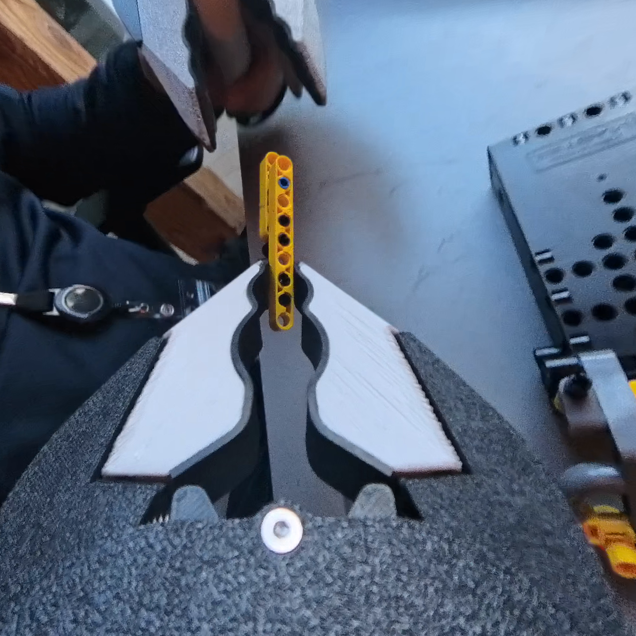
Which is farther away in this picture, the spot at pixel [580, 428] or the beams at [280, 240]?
Between the spot at pixel [580, 428] and the beams at [280, 240], the object deeper in the scene is the beams at [280, 240].
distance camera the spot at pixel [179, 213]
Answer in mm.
The estimated depth of the spot at pixel [179, 213] from the camera is 924 millimeters.
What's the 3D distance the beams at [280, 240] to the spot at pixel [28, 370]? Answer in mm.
A string stretched from the beams at [280, 240] to the spot at pixel [28, 370] would measure 169 millimeters.
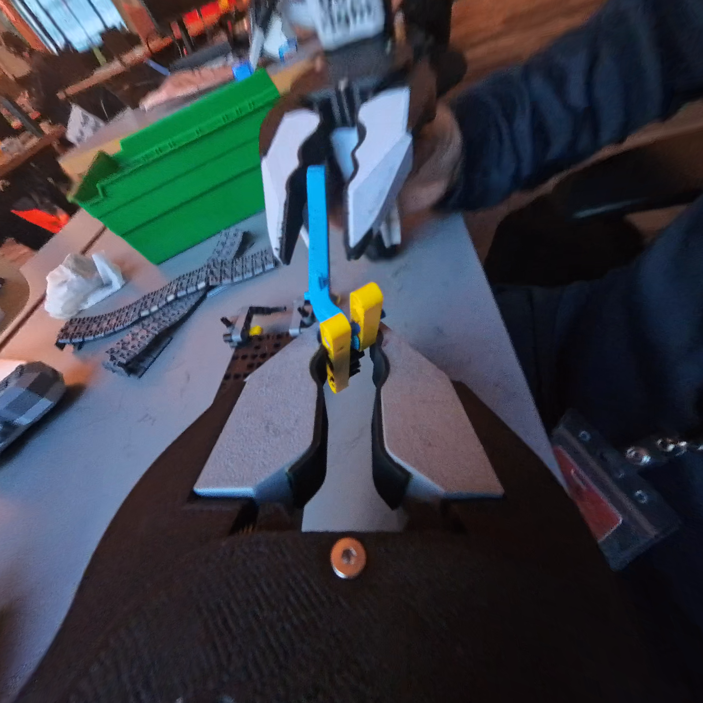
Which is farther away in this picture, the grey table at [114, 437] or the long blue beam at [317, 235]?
Between the grey table at [114, 437] and the long blue beam at [317, 235], the object deeper in the scene is the grey table.
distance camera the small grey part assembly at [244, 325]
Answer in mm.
The estimated depth of the small grey part assembly at [244, 325] from the camera is 221 millimeters.
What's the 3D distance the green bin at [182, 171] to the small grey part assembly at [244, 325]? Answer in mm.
A string stretched from the green bin at [182, 171] to the small grey part assembly at [244, 325] would measure 241 millimeters.
